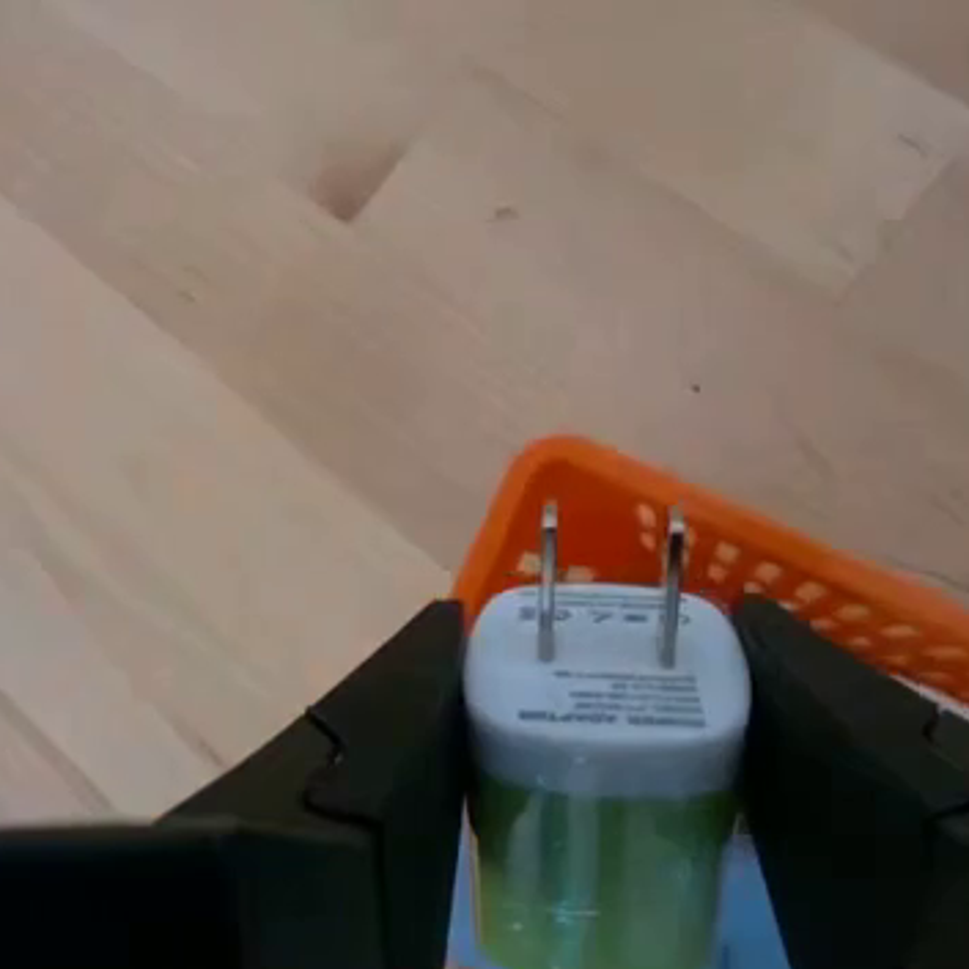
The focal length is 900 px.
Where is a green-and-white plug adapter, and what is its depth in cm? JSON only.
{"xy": [608, 673], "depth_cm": 8.8}
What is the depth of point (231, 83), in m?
0.217
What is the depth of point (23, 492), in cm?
22.0
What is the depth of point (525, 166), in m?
0.198
